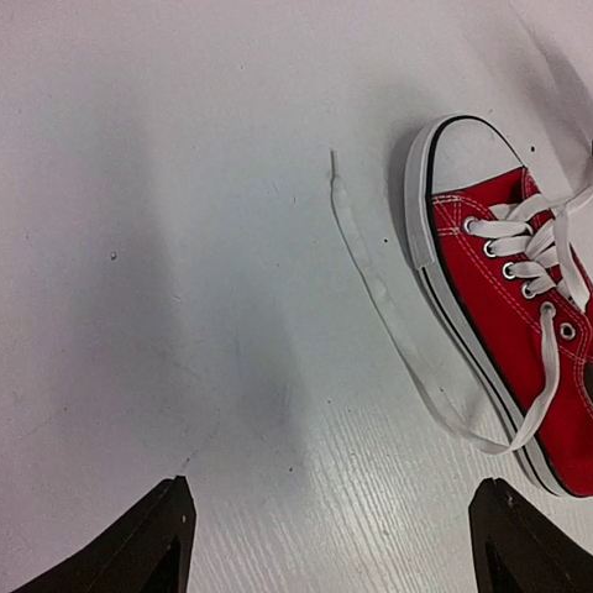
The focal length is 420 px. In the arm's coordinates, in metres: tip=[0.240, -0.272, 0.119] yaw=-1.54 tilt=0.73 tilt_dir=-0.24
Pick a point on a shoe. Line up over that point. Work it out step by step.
Shoe: pixel (509, 289)
Going straight down, the gripper lands at: (285, 445)
Gap right in the image ≈ 0.116 m
Gap up in the image ≈ 0.080 m
Image right, in the arm's axes = (cos(yaw), sin(yaw)) = (cos(-1.54), sin(-1.54)) = (0.031, -1.000)
Image up, in the arm's axes = (-sin(yaw), cos(yaw)) = (1.000, 0.031)
Move = gap right * image right + gap up * image up = 0.116 * (0.031, -1.000) + 0.080 * (1.000, 0.031) = (0.084, -0.114) m
Target = tip + move = (0.240, -0.272) + (0.084, -0.114) = (0.324, -0.386) m
Distance to move = sqrt(0.084^2 + (-0.114)^2) = 0.142 m
Already lined up (within 0.02 m)? 0.142 >= 0.02, so no
